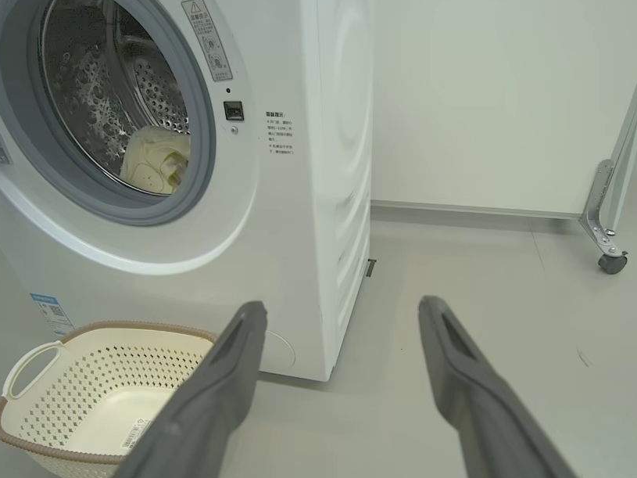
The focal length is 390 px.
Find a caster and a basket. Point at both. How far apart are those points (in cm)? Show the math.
Caster: pixel (610, 264), depth ≈ 96.9 cm
Basket: pixel (75, 420), depth ≈ 63.8 cm
Difference across the image ≈ 114.7 cm
Depth difference = 96.9 - 63.8 = 33.1 cm
Distance = sqrt(difference across the image^2 + depth difference^2) = sqrt(114.7^2 + 33.1^2) = 119.4 cm
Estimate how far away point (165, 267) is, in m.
0.617
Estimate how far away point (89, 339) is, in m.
0.647
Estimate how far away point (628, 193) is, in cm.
137.9
